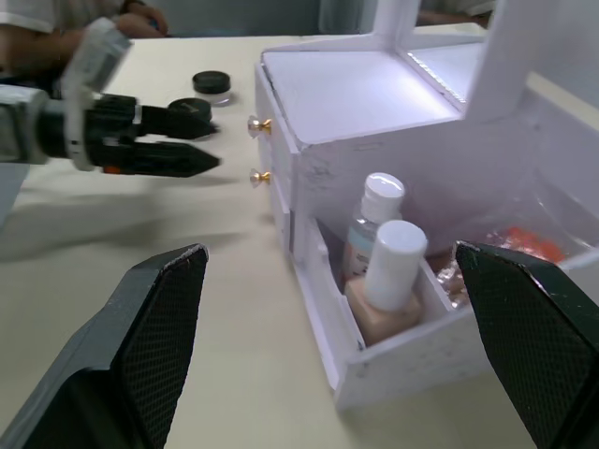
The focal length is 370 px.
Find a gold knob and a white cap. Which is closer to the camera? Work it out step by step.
Gold knob: at (256, 126), depth ~ 30.9 cm
White cap: at (400, 245), depth ~ 17.3 cm
Comparison: 17.3 < 30.9
Answer: white cap
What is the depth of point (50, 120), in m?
0.282
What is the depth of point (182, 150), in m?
0.305
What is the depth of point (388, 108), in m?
0.257
